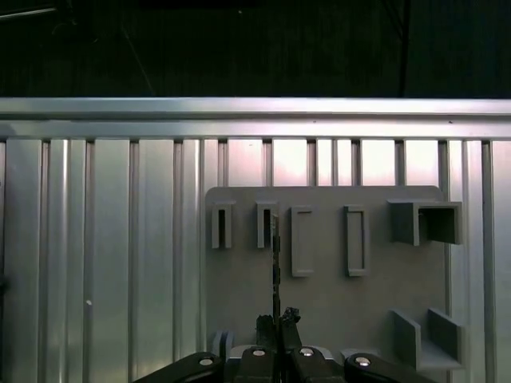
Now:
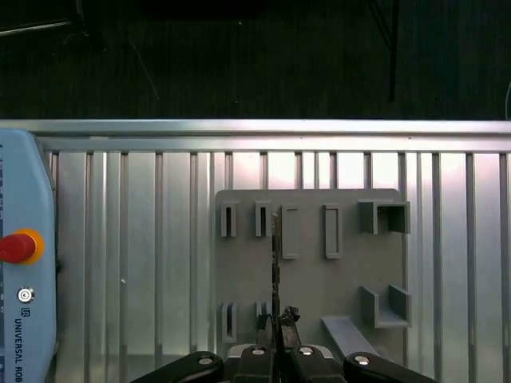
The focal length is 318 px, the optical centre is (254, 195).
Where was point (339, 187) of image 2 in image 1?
[364, 183]
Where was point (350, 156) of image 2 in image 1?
[378, 145]
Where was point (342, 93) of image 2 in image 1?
[350, 87]
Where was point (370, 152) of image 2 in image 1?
[402, 140]
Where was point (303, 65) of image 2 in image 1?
[308, 56]
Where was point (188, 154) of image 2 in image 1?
[171, 142]
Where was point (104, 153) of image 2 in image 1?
[64, 141]
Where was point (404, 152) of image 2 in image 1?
[446, 140]
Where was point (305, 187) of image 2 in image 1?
[320, 183]
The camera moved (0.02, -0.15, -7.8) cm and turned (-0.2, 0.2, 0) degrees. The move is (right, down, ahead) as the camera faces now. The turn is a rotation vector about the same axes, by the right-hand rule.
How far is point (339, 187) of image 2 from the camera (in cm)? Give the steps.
In image 1: (364, 183)
Lens distortion: small
Corrected for the turn = (364, 183) rotated by (0.2, -0.2, 0) degrees = (363, 182)
Parallax in x = 363 − 339 = 24 px
Pixels from centre = 363 − 254 = 109 px
Depth = (focal length × move right − pixels from centre × move ahead) ÷ parallax = (318 × 0.02 − 109 × (-7.8)) ÷ 24 = (6.36 − (-850.2)) ÷ 24 = 856.56 ÷ 24 = 35.7 cm
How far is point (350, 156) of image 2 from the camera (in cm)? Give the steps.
In image 1: (378, 145)
Lens distortion: small
Corrected for the turn = (378, 145) rotated by (0.2, -0.2, 0) degrees = (377, 144)
Parallax in x = 377 − 350 = 27 px
Pixels from centre = 377 − 254 = 123 px
Depth = (focal length × move right − pixels from centre × move ahead) ÷ parallax = (318 × 0.02 − 123 × (-7.8)) ÷ 27 = (6.36 − (-959.4)) ÷ 27 = 965.76 ÷ 27 = 35.8 cm
